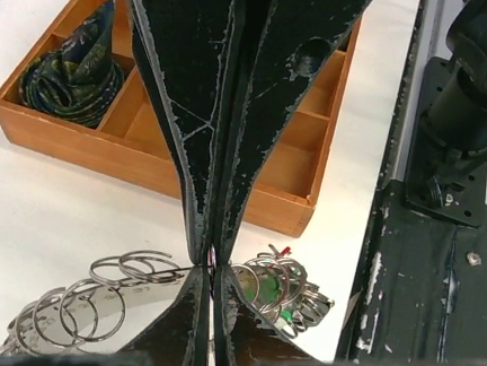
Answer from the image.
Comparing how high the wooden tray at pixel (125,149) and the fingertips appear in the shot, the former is higher.
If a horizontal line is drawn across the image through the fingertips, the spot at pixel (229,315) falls below it.
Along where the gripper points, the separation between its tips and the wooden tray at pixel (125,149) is 6.6 in.
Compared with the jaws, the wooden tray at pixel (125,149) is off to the left.
